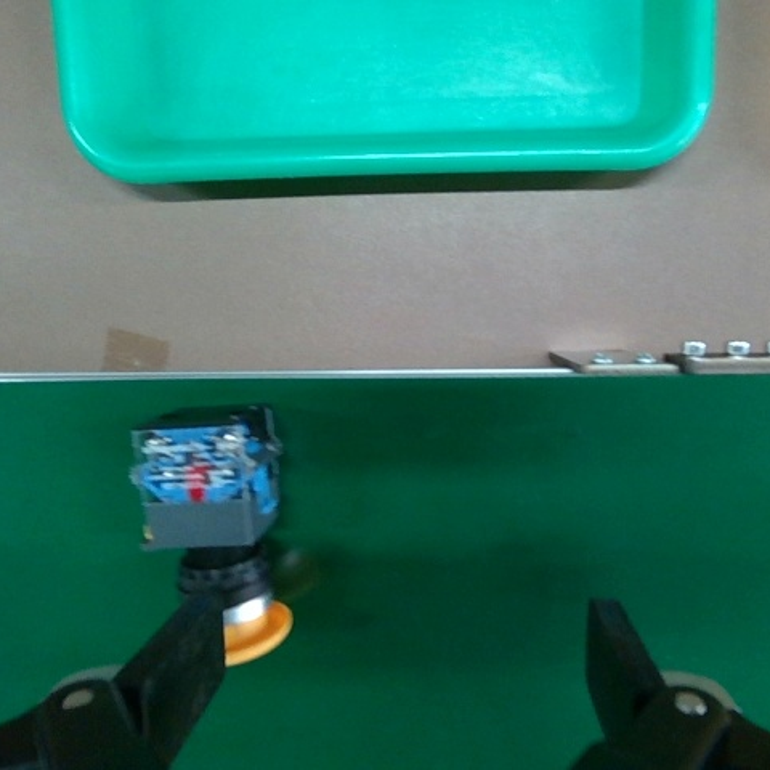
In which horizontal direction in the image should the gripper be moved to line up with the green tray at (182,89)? left
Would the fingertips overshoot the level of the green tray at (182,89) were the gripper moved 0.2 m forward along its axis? yes
